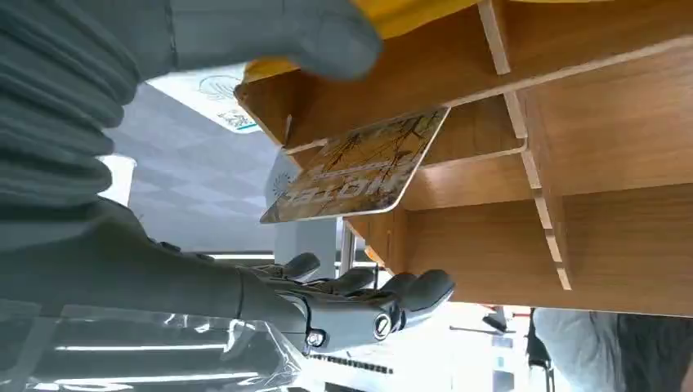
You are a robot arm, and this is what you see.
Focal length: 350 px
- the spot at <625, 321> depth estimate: 63.0cm.
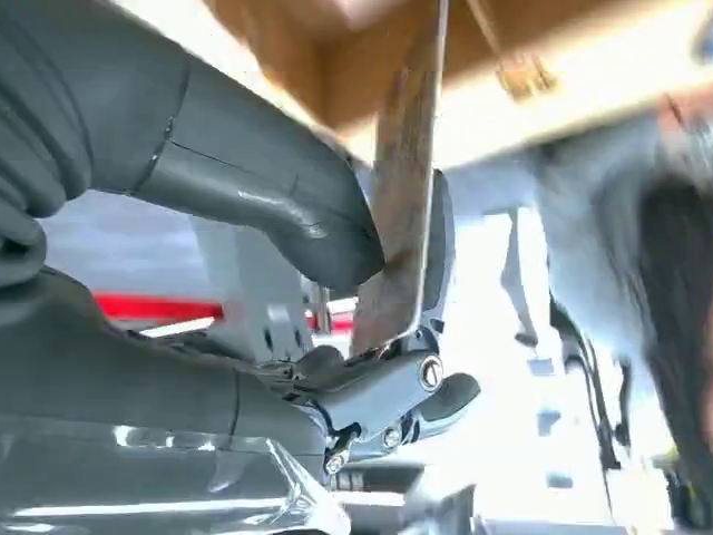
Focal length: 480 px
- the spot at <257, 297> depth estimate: 113.8cm.
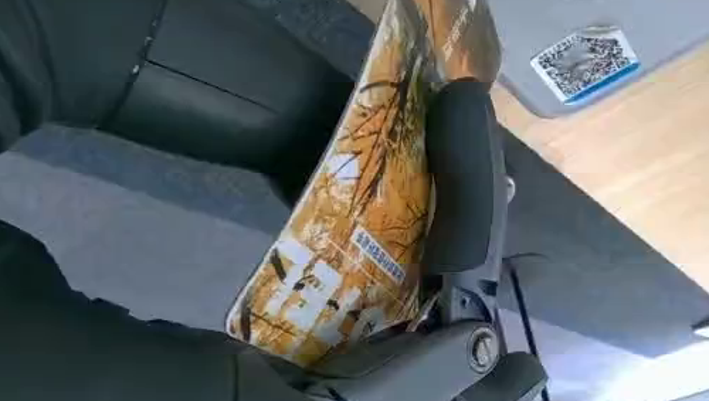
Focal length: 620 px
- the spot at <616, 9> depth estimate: 13.7cm.
